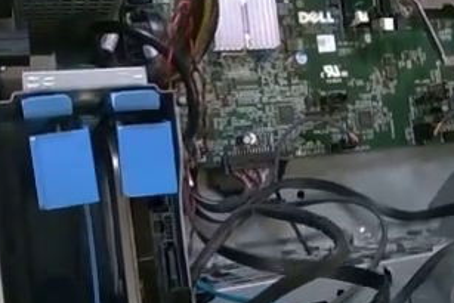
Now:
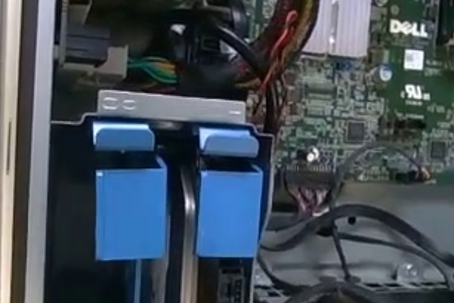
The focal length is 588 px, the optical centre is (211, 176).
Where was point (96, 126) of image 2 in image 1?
[24, 101]
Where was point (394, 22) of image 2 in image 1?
[301, 14]
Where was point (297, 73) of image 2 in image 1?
[223, 70]
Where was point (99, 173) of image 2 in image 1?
[32, 138]
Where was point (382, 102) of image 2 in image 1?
[305, 84]
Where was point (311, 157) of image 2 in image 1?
[248, 140]
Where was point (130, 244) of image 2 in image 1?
[67, 193]
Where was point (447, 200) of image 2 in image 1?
[385, 163]
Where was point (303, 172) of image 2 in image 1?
[244, 155]
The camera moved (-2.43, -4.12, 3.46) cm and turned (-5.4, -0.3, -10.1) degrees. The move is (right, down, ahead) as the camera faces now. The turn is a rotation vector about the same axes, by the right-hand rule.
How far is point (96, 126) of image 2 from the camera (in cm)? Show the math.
In image 1: (24, 101)
Lens distortion: small
With the camera's turn undone = (24, 101) rotated by (5.4, 0.3, 10.1) degrees = (45, 12)
Parallax in y = 12 − 126 = -114 px
Pixels from centre = 12 − 176 = -164 px
Depth = (focal length × move down − pixels from centre × move ahead) ÷ parallax = (588 × (-4.12) − (-164) × 3.46) ÷ (-114) = (-2422.56 − (-567.44)) ÷ (-114) = -1855.12 ÷ (-114) = 16.3 cm
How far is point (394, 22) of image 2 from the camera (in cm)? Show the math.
In image 1: (301, 14)
Lens distortion: small
With the camera's turn undone = (301, 14) rotated by (5.4, 0.3, 10.1) degrees = (340, -28)
Parallax in x = 340 − 394 = -54 px
Pixels from centre = 340 − 211 = 129 px
Depth = (focal length × move right − pixels from centre × move ahead) ÷ parallax = (588 × (-2.43) − 129 × 3.46) ÷ (-54) = (-1428.84 − 446.34) ÷ (-54) = -1875.18 ÷ (-54) = 34.7 cm
